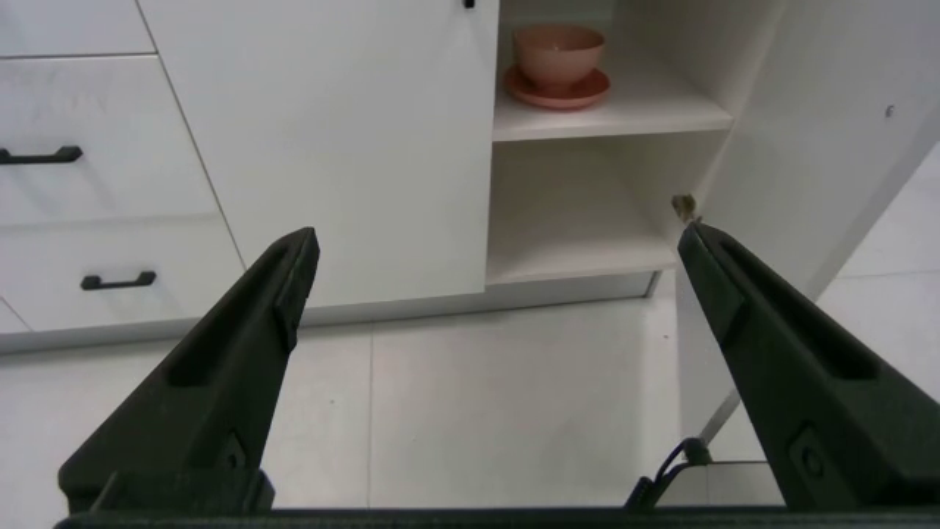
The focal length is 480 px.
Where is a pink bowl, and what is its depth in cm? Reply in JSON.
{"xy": [550, 71], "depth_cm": 73.9}
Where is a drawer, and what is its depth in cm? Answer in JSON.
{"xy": [90, 103], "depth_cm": 57.5}
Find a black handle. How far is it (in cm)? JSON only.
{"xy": [66, 155], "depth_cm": 59.9}
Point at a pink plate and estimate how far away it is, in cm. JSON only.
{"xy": [585, 93], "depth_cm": 74.9}
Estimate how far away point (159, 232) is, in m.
0.704
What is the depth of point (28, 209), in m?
0.661
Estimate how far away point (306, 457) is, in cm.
75.5
